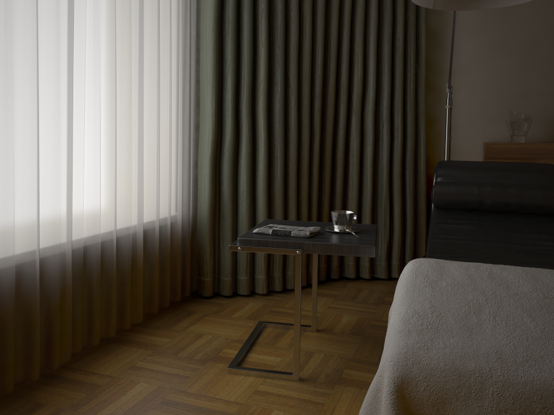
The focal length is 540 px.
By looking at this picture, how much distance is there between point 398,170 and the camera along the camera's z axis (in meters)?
3.44

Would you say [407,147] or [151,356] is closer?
[151,356]

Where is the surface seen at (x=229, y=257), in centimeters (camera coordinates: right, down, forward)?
(-26, 28, 303)

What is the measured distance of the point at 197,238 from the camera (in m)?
3.03

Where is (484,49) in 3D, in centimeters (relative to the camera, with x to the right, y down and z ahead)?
(137, -105, 352)

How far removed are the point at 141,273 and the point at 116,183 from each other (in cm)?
47

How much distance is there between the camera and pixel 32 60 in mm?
1786

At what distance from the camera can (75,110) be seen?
6.72 feet

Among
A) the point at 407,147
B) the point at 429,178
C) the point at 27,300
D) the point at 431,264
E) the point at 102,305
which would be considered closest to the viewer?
the point at 431,264

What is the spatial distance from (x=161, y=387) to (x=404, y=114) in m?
2.29

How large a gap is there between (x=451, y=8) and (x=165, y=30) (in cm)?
134

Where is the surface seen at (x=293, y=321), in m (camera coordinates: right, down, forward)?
(0.08, 0.56, 2.71)

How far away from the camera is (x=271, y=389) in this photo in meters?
1.99

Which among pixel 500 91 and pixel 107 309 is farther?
pixel 500 91

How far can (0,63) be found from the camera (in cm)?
169

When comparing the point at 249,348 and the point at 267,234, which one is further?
the point at 249,348

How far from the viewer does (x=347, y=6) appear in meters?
3.18

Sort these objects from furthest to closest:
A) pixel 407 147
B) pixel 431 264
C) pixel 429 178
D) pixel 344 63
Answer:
pixel 429 178 → pixel 407 147 → pixel 344 63 → pixel 431 264

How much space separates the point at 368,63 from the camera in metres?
3.31

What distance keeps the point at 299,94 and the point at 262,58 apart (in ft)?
1.07

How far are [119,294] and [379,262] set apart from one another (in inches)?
67.7

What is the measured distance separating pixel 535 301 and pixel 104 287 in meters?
1.65

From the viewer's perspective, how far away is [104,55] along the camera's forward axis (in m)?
2.18
